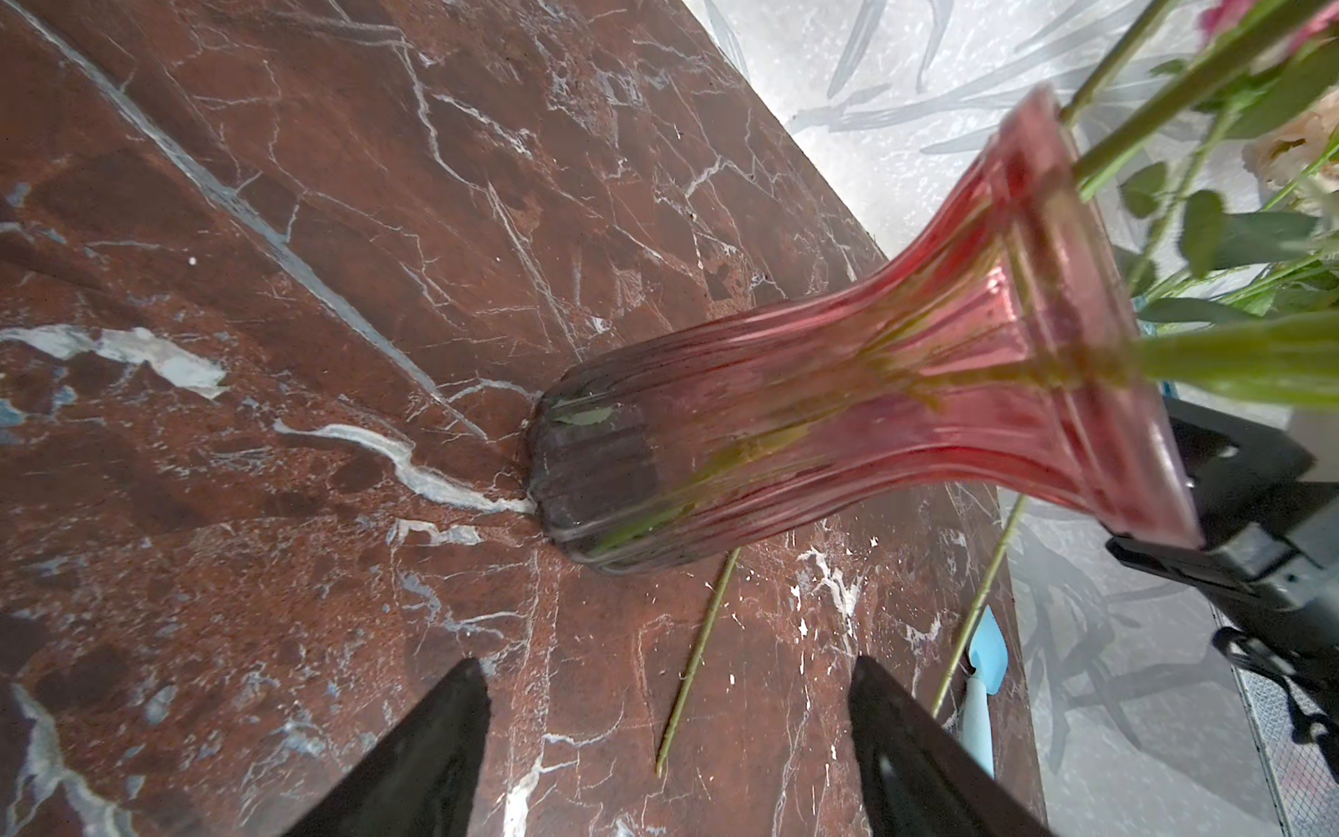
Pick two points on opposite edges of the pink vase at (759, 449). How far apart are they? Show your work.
Real size ≈ 19.7 cm
Edge pixels: (546, 529), (1131, 312)
Apparent size = √((1131 − 546)² + (529 − 312)²) = 624 px
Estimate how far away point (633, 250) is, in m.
0.322
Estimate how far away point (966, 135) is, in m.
0.553
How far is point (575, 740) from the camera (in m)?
0.218
